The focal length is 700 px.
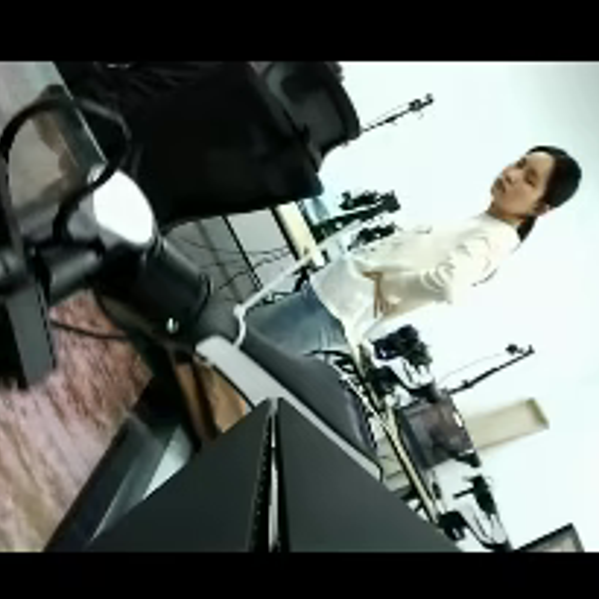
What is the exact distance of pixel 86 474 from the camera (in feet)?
2.39

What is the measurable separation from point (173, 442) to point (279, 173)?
975 mm

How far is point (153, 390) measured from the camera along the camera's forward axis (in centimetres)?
95.6

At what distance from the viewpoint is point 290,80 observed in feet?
5.43

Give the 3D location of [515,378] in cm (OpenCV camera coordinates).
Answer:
(167.4, 61.3, 549.7)

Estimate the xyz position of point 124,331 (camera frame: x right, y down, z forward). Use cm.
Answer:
(-23.6, 4.3, 93.6)

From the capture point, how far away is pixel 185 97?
64.52 inches

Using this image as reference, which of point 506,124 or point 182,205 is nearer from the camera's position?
point 182,205

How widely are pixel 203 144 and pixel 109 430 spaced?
104.9 centimetres

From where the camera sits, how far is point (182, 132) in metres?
1.69

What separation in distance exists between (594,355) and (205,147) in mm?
4534

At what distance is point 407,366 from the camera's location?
303.2 cm

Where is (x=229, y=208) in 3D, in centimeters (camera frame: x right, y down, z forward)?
(-18.6, -24.1, 186.6)

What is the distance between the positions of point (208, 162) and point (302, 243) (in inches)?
44.98

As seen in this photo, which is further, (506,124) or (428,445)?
(506,124)

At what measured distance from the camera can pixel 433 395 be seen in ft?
9.11

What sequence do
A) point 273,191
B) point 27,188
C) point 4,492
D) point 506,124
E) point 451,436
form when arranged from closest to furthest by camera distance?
1. point 4,492
2. point 27,188
3. point 273,191
4. point 451,436
5. point 506,124

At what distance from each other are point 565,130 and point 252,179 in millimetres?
3611

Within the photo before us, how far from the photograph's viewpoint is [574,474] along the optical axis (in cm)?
514.6

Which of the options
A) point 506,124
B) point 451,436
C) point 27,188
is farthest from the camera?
point 506,124

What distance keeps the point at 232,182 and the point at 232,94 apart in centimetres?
25.2

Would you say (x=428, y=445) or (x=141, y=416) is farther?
(x=428, y=445)

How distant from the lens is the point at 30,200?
0.88 meters
